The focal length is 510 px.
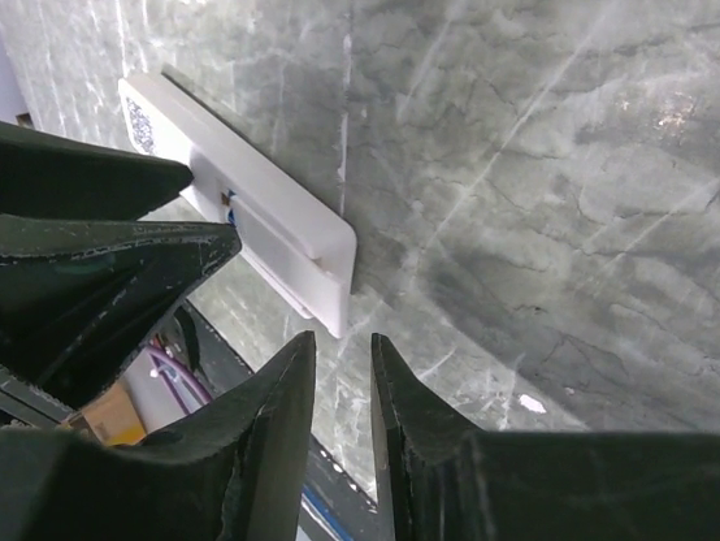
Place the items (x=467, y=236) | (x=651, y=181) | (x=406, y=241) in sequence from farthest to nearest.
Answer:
(x=406, y=241)
(x=467, y=236)
(x=651, y=181)

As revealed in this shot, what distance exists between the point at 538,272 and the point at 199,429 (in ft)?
0.285

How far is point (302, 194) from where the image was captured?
0.182 metres

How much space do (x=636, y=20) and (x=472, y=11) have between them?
35mm

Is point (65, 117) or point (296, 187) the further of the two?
point (65, 117)

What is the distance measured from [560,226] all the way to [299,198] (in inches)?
3.70

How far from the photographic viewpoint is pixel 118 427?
79.3 centimetres

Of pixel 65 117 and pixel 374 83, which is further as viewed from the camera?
pixel 65 117

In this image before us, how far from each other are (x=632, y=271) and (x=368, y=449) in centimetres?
16.4

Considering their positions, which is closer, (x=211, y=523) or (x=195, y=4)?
(x=211, y=523)

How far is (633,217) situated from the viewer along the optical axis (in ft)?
0.337

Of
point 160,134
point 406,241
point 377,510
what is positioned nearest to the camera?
point 406,241

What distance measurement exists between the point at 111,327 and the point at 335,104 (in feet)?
0.343

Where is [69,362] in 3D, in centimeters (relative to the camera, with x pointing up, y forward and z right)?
(-3.0, 16.6, -9.5)

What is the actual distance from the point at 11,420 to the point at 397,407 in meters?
0.142

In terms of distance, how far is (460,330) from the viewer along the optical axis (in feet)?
0.511

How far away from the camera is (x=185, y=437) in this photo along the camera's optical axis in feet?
0.240

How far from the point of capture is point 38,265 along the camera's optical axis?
14.4cm

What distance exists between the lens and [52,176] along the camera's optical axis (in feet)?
0.559

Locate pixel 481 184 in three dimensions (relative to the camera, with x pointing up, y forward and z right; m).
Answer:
(0.022, 0.129, 0.030)

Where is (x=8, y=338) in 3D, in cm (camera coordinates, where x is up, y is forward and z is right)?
(-2.0, 14.9, -10.3)

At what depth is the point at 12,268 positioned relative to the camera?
140 mm

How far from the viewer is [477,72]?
117mm
